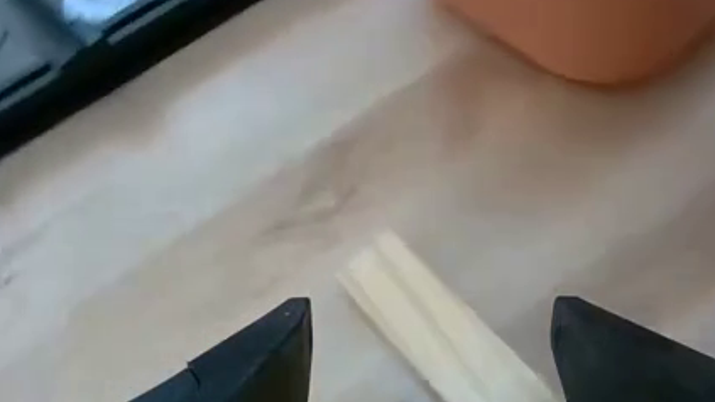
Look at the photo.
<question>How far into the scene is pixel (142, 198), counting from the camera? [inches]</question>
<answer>I'd estimate 9.0 inches.</answer>
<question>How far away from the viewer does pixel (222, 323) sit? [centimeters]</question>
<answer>It's 19.1 centimeters away.</answer>
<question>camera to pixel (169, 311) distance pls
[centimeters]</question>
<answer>It's 19.8 centimeters away.</answer>
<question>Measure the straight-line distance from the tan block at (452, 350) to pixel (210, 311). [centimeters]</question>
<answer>roughly 8.8 centimeters</answer>
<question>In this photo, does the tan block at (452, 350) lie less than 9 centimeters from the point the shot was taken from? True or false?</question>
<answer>false</answer>
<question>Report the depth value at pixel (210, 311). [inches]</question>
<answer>Maybe 7.7 inches.</answer>
